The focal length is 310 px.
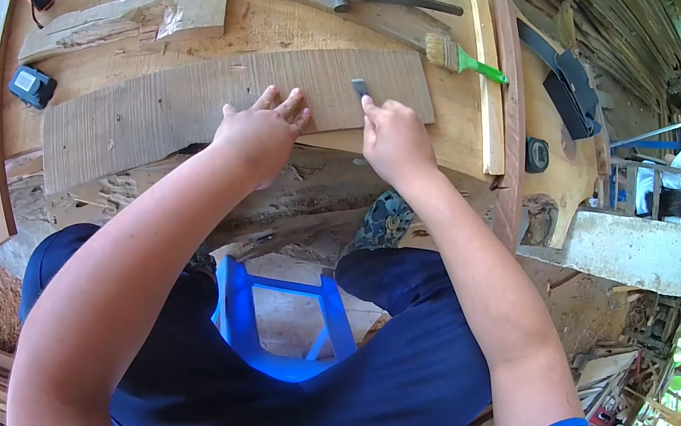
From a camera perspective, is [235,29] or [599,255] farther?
[599,255]

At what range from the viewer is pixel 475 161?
0.516m

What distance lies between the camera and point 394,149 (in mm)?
338

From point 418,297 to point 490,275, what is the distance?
17.6 cm

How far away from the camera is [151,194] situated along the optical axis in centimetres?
19.1

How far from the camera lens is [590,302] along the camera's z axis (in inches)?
70.59

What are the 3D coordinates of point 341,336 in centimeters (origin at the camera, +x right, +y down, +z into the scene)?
(0.2, 28.7, 67.3)

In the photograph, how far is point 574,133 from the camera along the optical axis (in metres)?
0.626

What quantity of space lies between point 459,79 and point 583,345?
2.659 metres

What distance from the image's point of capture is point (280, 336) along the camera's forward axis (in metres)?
0.938

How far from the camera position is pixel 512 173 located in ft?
1.653

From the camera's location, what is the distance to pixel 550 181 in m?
0.610

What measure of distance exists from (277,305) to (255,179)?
739 mm

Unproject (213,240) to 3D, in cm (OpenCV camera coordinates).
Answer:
(-27.5, 5.7, 62.2)

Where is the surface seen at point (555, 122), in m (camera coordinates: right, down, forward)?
(0.553, -0.240, 0.617)

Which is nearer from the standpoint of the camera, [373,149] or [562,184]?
[373,149]

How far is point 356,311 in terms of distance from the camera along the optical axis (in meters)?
1.004

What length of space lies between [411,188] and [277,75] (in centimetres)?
23.7

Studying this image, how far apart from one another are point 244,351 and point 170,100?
0.442 meters

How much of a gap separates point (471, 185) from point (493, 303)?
633mm
